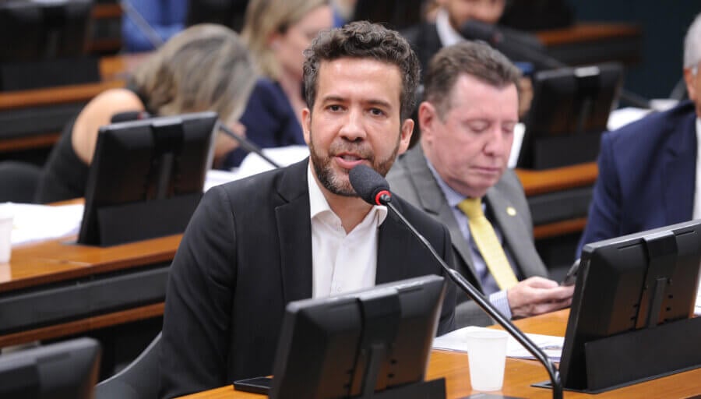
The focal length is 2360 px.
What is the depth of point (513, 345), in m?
4.172
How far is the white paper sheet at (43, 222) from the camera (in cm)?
596.1
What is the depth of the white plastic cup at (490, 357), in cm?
366.6
